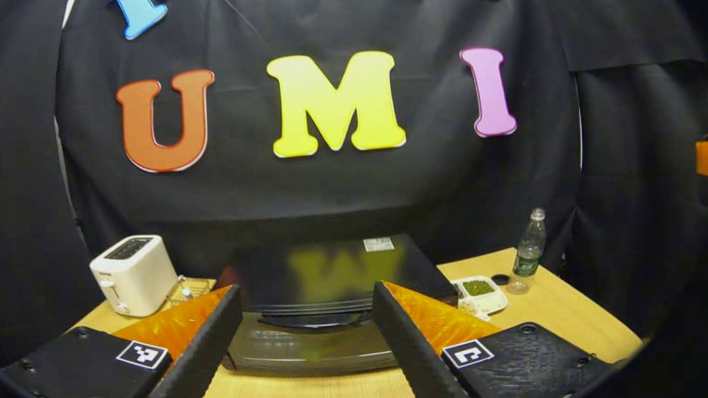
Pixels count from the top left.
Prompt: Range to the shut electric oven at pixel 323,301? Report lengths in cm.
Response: Close to 32.4 centimetres.

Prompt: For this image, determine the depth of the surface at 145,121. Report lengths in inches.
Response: 23.7 inches from the camera.

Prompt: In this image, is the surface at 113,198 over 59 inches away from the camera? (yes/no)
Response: No.

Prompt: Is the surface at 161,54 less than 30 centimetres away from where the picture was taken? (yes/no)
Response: No.

